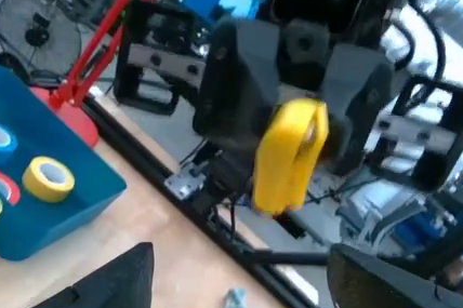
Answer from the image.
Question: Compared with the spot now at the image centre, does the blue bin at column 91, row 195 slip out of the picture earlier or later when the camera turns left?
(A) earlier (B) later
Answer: B

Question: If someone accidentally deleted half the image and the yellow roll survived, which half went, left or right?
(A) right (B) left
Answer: A

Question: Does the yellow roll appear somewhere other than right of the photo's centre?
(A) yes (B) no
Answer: A

